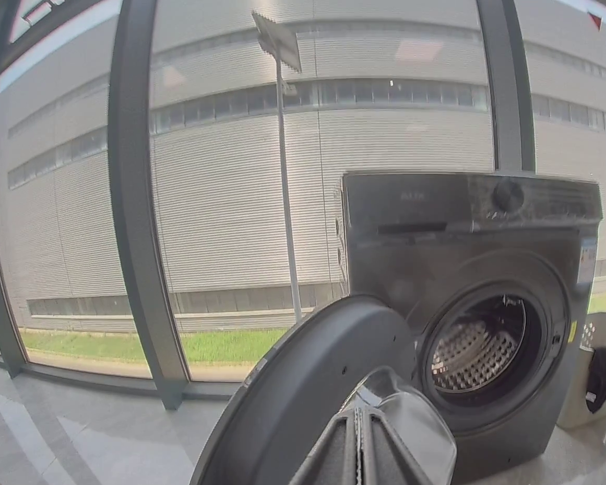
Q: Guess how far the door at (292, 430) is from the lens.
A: 6 inches
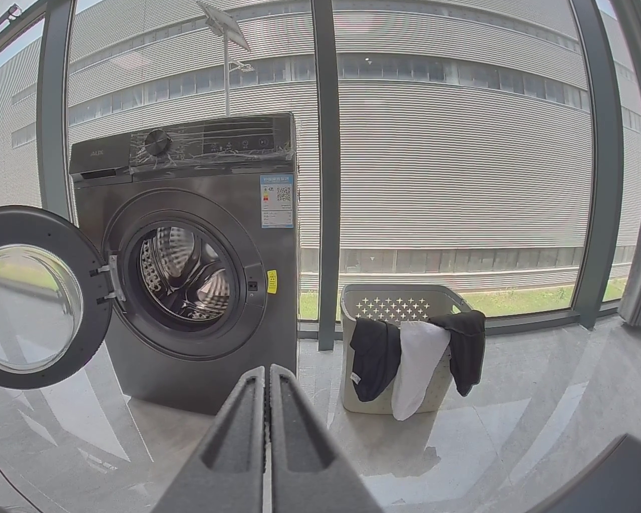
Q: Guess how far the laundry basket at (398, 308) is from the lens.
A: 36 inches
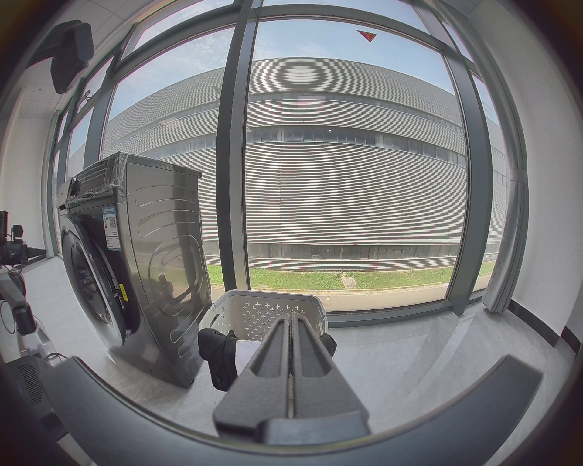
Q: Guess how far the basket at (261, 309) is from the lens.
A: 24 inches
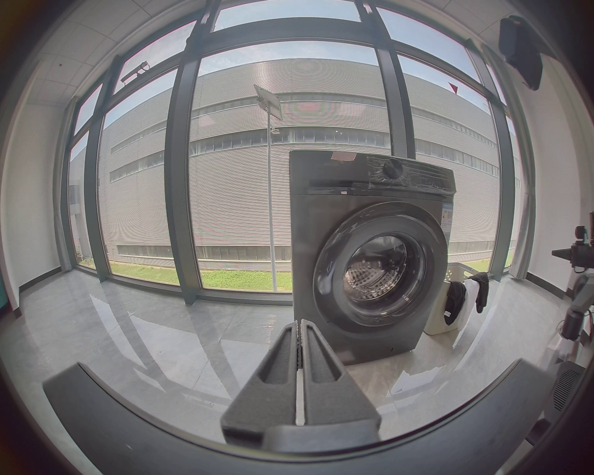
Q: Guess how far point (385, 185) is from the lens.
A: 16 inches
